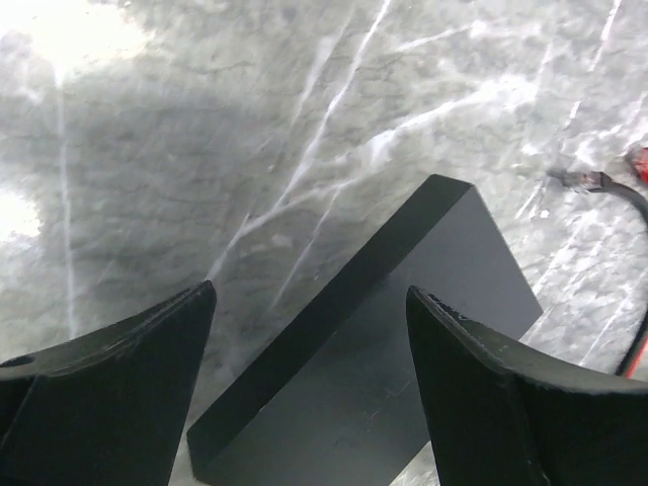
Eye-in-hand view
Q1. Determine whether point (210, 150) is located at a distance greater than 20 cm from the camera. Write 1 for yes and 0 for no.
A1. 0

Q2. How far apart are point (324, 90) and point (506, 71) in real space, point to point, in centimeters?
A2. 9.3 cm

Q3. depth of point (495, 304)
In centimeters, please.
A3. 19.0 cm

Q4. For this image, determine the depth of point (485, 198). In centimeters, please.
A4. 20.1 cm

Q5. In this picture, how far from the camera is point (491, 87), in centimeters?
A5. 17.9 cm

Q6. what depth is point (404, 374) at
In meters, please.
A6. 0.178 m

